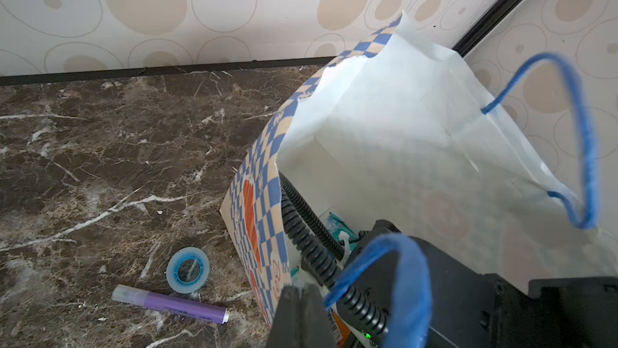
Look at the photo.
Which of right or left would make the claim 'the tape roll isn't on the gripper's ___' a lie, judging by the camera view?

left

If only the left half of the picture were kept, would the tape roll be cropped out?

no

